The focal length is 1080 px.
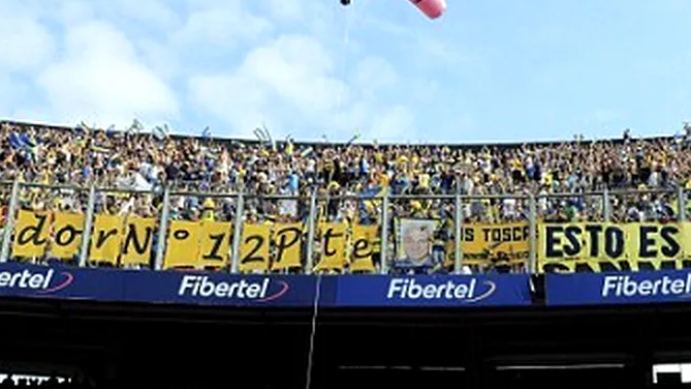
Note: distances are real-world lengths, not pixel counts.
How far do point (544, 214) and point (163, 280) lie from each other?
9.48 m

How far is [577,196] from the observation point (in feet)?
80.9

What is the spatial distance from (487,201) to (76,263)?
32.3ft

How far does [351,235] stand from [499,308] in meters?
3.95

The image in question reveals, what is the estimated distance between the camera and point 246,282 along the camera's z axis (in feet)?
83.3

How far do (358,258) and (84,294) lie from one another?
637 cm

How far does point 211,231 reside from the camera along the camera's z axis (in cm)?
2638

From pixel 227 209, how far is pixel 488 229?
708 centimetres

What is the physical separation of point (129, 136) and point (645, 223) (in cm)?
2024

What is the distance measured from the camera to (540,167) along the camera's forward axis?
3500cm

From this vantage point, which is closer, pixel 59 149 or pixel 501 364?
pixel 501 364

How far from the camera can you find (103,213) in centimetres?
2671

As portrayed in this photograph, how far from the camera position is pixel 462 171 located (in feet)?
112

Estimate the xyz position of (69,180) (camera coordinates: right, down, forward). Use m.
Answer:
(-8.12, -0.39, 32.90)

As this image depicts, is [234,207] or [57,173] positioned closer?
[234,207]

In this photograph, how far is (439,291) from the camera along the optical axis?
80.8 feet

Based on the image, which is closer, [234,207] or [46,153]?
[234,207]

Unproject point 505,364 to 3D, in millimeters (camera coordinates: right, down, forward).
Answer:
(4521, 4806, 30140)

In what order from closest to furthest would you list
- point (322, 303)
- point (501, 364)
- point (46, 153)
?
point (322, 303), point (501, 364), point (46, 153)

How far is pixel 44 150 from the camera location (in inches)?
1442

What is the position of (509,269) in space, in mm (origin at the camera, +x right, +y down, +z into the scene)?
(3829, 1744, 24952)

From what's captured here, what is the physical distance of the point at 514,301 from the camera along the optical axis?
79.6 ft

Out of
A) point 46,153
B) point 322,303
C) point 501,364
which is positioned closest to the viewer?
point 322,303
